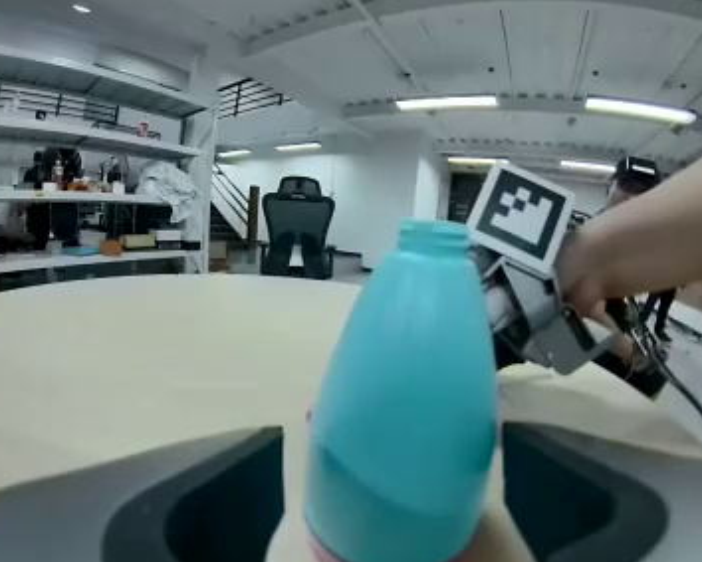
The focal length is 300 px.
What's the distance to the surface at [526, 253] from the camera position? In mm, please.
169 millimetres
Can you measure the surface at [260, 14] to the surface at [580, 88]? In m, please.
3.492 metres
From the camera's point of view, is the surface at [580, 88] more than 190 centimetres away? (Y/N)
Y
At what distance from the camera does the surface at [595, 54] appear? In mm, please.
1836 millimetres
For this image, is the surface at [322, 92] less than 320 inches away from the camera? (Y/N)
Y
